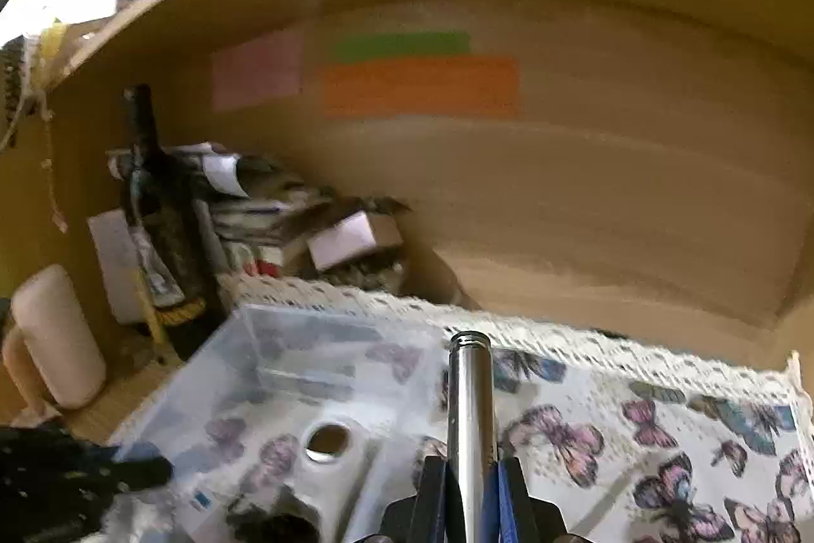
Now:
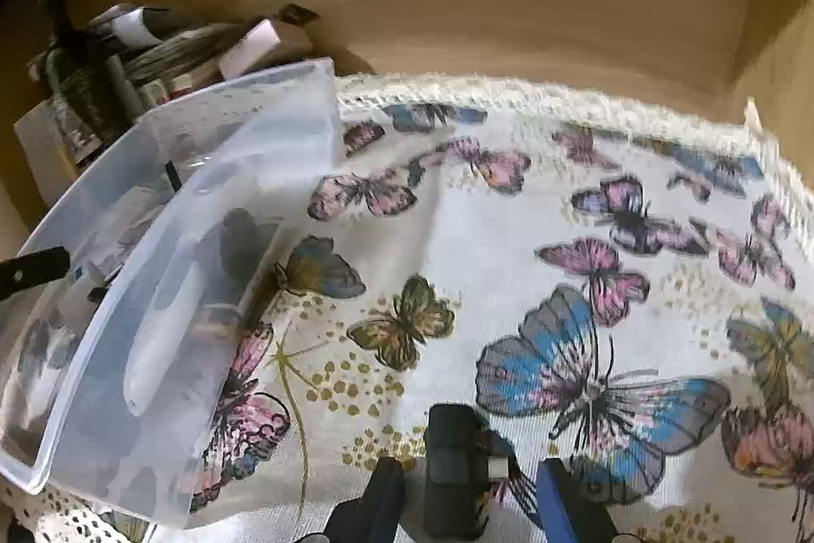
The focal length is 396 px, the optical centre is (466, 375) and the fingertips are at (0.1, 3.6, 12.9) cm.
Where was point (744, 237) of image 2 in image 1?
[766, 509]
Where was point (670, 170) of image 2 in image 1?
[716, 443]
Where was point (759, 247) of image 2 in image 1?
[777, 513]
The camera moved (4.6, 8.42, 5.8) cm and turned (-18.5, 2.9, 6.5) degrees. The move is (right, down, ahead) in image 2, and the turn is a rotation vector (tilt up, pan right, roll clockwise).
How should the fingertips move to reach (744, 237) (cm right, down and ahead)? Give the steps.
In image 1: (766, 509)
Lens distortion: too large to triangulate
Depth: about 19.2 cm
Right of the camera: about 17.5 cm
Down from the camera: about -8.7 cm
From the fingertips = (right, down, depth) - fingertips = (17.5, -8.7, 19.2) - (0.1, 3.6, 12.9) = (17.4, -12.3, 6.3) cm
Between the fingers? no
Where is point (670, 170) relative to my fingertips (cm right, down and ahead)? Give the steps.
In image 1: (716, 443)
Lens distortion: too large to triangulate
Depth: about 22.6 cm
Right of the camera: about 14.4 cm
Down from the camera: about -14.5 cm
From the fingertips = (right, down, depth) - fingertips = (14.4, -14.5, 22.6) - (0.1, 3.6, 12.9) = (14.3, -18.1, 9.7) cm
Between the fingers? no
